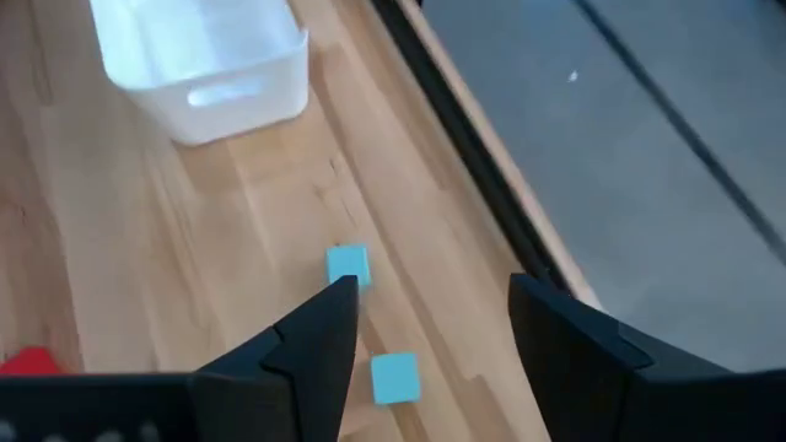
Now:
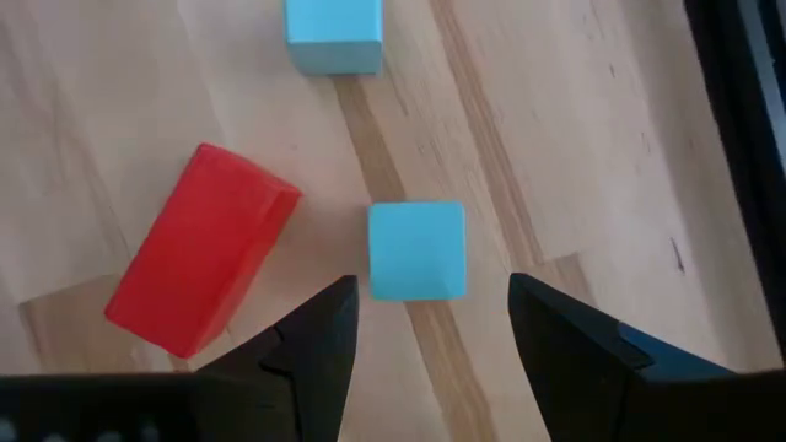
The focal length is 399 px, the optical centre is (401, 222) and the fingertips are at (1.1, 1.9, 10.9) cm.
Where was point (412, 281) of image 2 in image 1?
[393, 392]
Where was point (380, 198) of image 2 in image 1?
[374, 353]
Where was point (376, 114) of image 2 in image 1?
[366, 307]
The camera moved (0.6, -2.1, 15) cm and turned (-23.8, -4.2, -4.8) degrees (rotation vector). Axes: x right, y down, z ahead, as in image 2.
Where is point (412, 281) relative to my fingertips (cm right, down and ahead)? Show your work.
Match in image 1: (393, 392)
Lens distortion: small
With the camera's turn undone = (393, 392) rotated by (23.8, 4.2, 4.8) degrees = (416, 217)
Parallax in y = 217 - 281 = -64 px
Pixels from centre = 217 - 222 = -5 px
Depth = (focal length · move down - pixels from centre · move ahead) / parallax = (399 · (-2.1) - (-5) · 15) / (-64) = (-837.9 - (-75)) / (-64) = -762.9 / (-64) = 11.9 cm
Right of the camera = (x - centre x) · depth / focal length = (412 - 401) · 11.9 / 399 = 0.3 cm
Down from the camera = (y - centre y) · depth / focal length = (281 - 222) · 11.9 / 399 = 1.8 cm
From the fingertips = (right, down, depth) - fingertips = (0.3, 1.8, 11.9) - (1.1, 1.9, 10.9) = (-0.8, -0.1, 1.0) cm
Between the fingers? maybe
